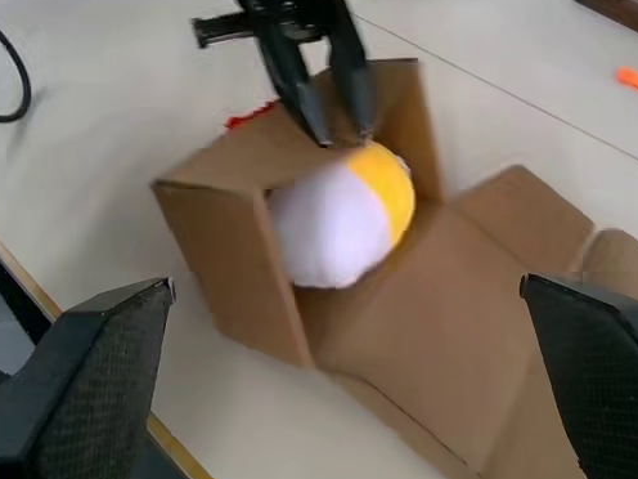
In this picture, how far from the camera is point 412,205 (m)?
Approx. 0.269m

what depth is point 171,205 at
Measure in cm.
Approx. 20.9cm

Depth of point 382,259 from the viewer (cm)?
Approx. 27.6cm

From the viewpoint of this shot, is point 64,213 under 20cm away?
No

